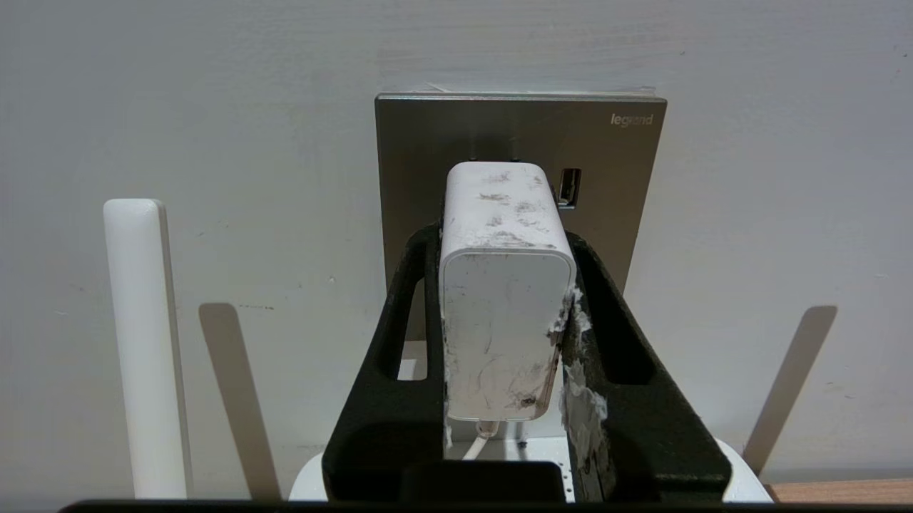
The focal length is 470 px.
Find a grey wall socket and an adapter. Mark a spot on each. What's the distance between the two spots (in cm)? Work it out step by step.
Grey wall socket: pixel (620, 164), depth ≈ 13.5 cm
Adapter: pixel (507, 320), depth ≈ 9.1 cm
Offset across the image ≈ 5.5 cm
Depth offset = 13.5 - 9.1 = 4.4 cm
Total distance = sqrt(offset across the image^2 + depth offset^2) = sqrt(5.5^2 + 4.4^2) = 7.0 cm
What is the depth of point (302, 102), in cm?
13.5
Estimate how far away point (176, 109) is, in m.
0.14
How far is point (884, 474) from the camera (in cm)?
24.3
